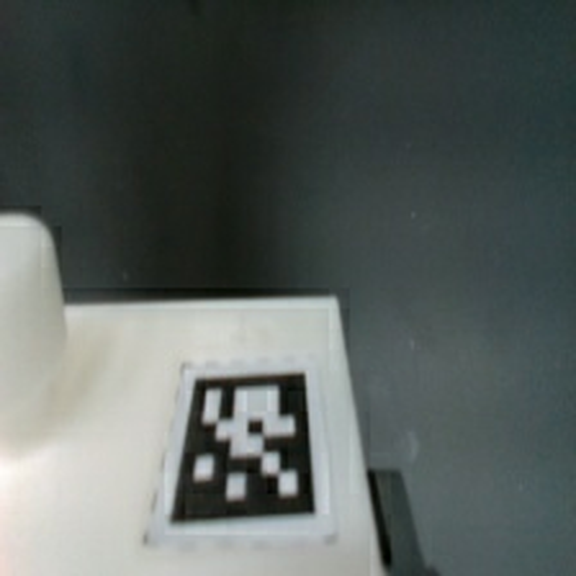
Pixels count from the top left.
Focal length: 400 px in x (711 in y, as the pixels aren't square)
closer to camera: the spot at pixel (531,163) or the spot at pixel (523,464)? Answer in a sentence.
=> It looks like the spot at pixel (531,163) is nearer.
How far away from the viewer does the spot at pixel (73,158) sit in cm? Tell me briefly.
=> Maybe 13.6 centimeters.
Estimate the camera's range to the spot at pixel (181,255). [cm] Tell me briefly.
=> Somewhere near 14.3 centimeters.
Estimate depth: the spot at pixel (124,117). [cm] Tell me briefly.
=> Somewhere near 13.4 centimeters.
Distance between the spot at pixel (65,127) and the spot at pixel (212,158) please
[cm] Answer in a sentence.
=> It comes to 4.8 centimeters.
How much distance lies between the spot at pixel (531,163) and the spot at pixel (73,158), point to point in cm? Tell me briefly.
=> roughly 15.3 centimeters
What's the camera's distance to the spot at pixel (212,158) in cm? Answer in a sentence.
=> I'd estimate 13.6 centimeters.
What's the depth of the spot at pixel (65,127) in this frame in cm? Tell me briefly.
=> Roughly 13.4 centimeters from the viewpoint.
